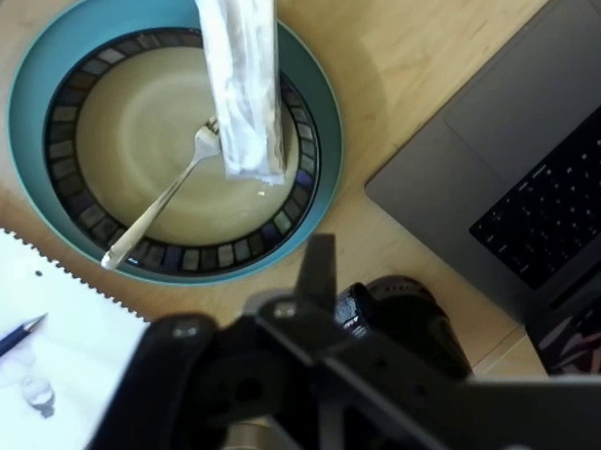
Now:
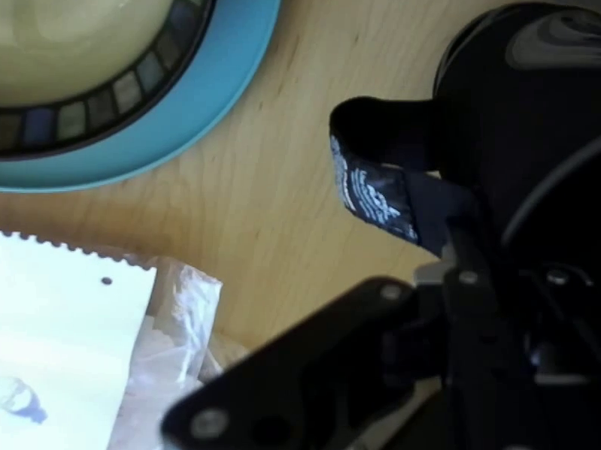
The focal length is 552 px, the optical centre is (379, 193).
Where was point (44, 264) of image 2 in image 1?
[114, 319]
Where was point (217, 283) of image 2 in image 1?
hidden
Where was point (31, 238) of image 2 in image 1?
[117, 303]
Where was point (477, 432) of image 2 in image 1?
on the gripper
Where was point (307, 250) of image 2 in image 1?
hidden
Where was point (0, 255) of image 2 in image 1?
[92, 306]
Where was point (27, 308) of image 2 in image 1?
[86, 341]
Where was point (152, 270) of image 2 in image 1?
hidden
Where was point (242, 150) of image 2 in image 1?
[254, 287]
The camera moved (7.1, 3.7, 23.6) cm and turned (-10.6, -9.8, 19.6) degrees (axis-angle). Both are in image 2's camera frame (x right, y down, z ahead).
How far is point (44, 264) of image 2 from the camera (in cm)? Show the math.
In image 1: (114, 319)
Lens distortion: small
With the camera's turn undone = (114, 319) rotated by (10.6, 9.8, -19.6) degrees = (263, 271)
Parallax in x = 263 - 44 = 219 px
Pixels from centre = 263 - 379 = -116 px
Depth = (focal length * move right - pixels from centre * move ahead) / parallax = (552 * 7.1 - (-116) * 23.6) / 219 = (3919.2 - (-2737.6)) / 219 = 6656.8 / 219 = 30.4 cm
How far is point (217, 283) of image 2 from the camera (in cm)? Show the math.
In image 1: hidden, so can't triangulate
Depth ≈ 33.6 cm
